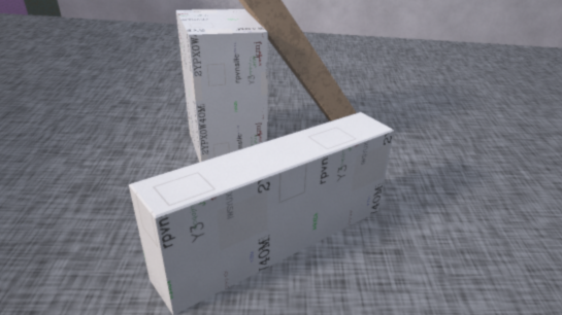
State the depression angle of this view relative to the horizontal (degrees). 31 degrees
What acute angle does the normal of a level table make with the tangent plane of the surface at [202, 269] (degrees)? 0 degrees
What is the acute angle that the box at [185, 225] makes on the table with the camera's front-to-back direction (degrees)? 54 degrees
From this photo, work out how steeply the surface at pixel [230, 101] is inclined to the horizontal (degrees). 90 degrees
